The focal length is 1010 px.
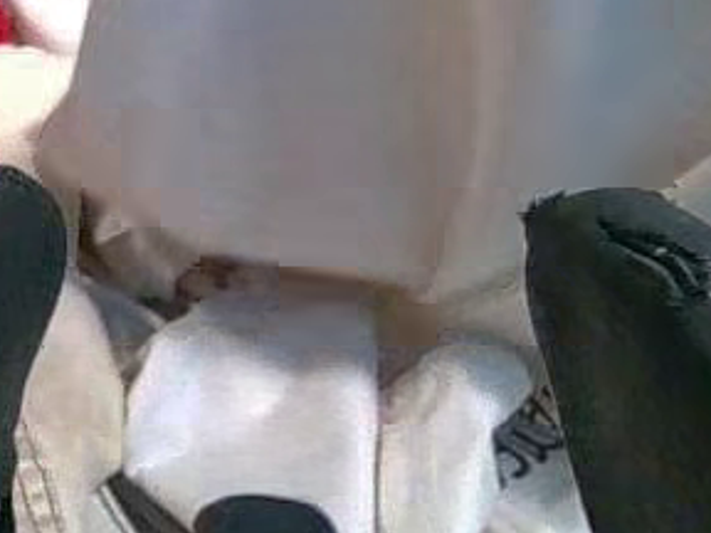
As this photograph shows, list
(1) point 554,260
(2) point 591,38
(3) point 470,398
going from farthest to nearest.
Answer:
(3) point 470,398 > (2) point 591,38 > (1) point 554,260

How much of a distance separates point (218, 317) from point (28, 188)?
238mm

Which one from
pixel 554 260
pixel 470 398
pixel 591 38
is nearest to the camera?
pixel 554 260

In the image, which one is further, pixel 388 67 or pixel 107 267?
pixel 107 267

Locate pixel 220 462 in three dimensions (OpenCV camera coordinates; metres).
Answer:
(-0.039, 0.056, 0.295)

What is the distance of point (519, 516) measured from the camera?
0.27 meters

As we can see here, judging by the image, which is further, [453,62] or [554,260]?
[453,62]

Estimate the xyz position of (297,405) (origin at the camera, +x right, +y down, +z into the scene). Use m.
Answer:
(-0.018, 0.041, 0.302)

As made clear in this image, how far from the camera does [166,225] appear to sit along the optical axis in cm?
28.1

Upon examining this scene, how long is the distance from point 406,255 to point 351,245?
1.5 centimetres

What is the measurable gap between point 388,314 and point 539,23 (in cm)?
12.6

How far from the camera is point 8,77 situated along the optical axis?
0.39m

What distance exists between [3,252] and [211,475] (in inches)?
8.41

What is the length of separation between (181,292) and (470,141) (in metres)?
0.14

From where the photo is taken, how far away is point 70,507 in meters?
0.25

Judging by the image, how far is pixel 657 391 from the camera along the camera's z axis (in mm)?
81

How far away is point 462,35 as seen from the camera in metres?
0.23

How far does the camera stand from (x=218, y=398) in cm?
31.1

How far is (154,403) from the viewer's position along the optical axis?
308 mm

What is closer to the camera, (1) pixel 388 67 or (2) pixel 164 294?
(1) pixel 388 67

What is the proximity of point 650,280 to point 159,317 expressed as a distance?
27.5cm

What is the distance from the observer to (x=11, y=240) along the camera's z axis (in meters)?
0.09

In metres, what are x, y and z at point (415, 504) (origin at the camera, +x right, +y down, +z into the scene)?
(0.015, 0.062, 0.276)
